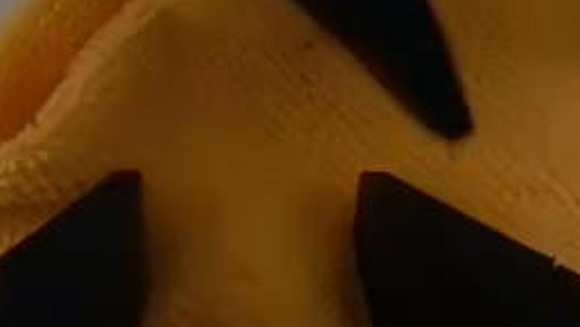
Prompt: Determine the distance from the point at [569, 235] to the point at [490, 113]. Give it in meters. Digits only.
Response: 0.023

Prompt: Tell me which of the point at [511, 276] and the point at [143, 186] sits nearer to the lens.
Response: point at [511, 276]

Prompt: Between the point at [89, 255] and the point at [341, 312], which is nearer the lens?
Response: point at [89, 255]

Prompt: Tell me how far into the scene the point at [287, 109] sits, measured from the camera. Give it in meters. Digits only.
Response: 0.106

